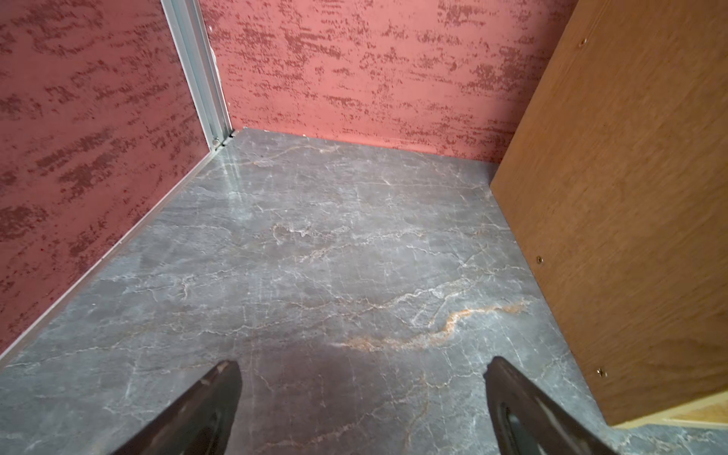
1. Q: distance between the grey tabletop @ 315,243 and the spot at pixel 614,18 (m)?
The Euclidean distance from the grey tabletop @ 315,243 to the spot at pixel 614,18 measures 0.301 m.
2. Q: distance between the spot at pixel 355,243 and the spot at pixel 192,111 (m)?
The Euclidean distance from the spot at pixel 355,243 to the spot at pixel 192,111 measures 0.339 m.
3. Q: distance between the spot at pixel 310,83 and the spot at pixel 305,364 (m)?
The Euclidean distance from the spot at pixel 310,83 to the spot at pixel 305,364 measures 0.371 m.
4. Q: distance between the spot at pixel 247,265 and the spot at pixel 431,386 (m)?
The Euclidean distance from the spot at pixel 247,265 to the spot at pixel 431,386 measures 0.182 m.
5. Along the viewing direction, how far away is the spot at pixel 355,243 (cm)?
The spot at pixel 355,243 has a depth from the camera of 26.9 cm.
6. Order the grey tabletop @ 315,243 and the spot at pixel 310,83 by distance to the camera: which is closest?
Measured from the camera, the closer of the grey tabletop @ 315,243 and the spot at pixel 310,83 is the grey tabletop @ 315,243.
